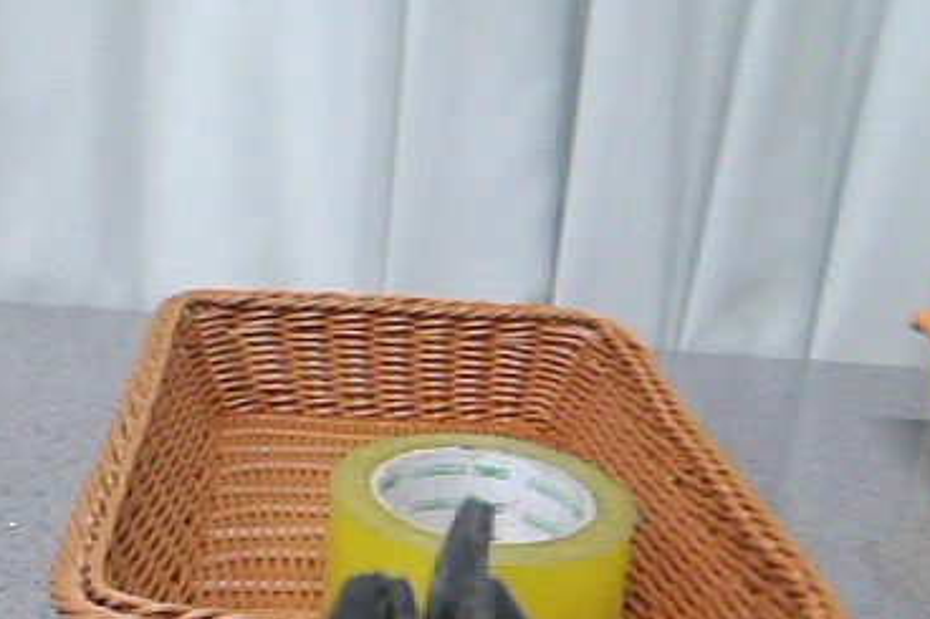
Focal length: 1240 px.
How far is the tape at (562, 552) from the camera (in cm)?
42.0
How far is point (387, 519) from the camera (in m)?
0.417
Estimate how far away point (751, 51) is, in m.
0.795
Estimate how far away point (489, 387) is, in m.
0.659
